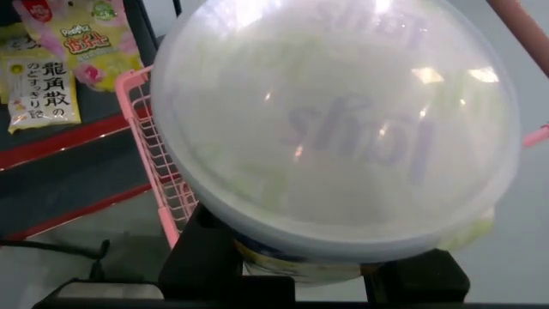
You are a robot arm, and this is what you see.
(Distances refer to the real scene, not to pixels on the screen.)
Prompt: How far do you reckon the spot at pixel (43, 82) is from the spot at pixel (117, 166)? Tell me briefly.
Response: Roughly 16.1 inches in a straight line.

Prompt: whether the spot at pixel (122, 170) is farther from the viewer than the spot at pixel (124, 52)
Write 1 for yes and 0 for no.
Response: 1

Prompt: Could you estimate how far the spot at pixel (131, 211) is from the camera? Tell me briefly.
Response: 39.8 inches, roughly.

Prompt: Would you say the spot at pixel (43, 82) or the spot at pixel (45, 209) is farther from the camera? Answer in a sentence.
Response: The spot at pixel (45, 209) is more distant.

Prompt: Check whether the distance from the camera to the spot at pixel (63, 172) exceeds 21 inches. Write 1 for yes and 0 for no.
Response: 1

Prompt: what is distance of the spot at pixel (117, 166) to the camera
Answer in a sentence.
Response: I'd estimate 38.2 inches.

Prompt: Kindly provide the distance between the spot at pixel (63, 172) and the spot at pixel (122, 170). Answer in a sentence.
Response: My estimate is 7.3 inches.

